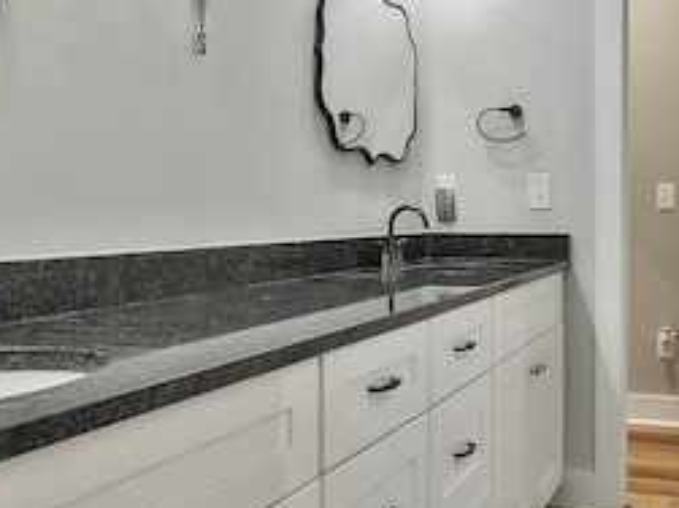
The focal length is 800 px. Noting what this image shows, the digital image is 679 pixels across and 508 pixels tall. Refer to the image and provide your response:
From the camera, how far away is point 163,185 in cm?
181

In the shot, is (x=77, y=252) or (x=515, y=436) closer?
(x=77, y=252)

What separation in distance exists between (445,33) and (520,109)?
42cm

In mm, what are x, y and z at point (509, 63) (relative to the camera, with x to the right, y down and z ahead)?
(628, -700, 2856)

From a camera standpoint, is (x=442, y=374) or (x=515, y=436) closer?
(x=442, y=374)

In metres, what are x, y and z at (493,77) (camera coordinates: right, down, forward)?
(0.57, -0.66, 2.89)

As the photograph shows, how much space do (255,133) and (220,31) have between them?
272 millimetres

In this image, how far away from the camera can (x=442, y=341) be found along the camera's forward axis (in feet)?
5.61

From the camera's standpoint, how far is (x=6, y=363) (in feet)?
4.07

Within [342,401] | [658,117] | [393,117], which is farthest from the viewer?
[658,117]

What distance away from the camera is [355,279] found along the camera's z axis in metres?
2.20

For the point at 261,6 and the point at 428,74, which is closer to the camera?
the point at 261,6

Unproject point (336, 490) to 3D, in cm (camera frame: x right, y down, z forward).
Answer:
(0, 37, 131)

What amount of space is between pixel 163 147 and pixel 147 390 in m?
0.98

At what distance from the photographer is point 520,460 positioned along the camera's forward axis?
228 centimetres

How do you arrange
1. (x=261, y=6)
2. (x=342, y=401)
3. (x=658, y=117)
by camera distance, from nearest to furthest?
(x=342, y=401) < (x=261, y=6) < (x=658, y=117)

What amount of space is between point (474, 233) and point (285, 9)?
1.15 m

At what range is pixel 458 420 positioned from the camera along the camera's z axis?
5.94ft

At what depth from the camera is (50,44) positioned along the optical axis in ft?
5.07

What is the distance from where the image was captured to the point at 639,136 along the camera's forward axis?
3743 millimetres

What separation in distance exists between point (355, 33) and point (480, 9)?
25.9 inches

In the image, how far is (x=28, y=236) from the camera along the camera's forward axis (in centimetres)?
152

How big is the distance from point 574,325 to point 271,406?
6.21ft
